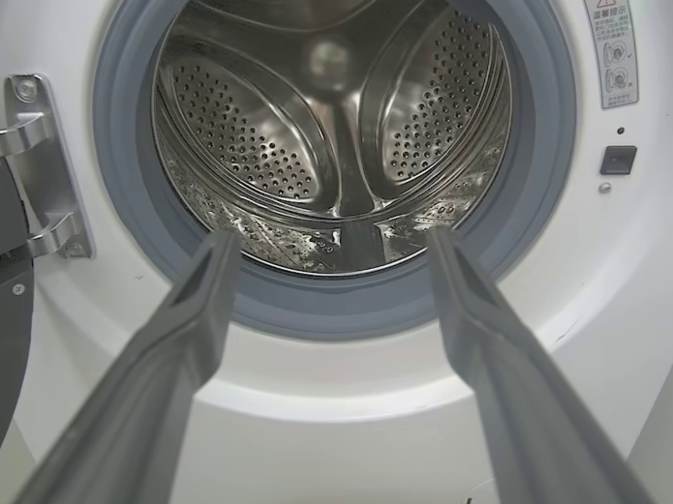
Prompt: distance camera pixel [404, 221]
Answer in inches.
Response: 29.4 in.

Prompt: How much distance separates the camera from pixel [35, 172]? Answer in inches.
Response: 13.3 in.

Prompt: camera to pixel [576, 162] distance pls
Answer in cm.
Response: 34.4 cm.

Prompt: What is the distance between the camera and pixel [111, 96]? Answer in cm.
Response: 31.4 cm.

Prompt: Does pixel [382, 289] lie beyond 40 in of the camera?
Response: No.

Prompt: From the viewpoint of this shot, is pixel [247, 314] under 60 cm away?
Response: Yes.

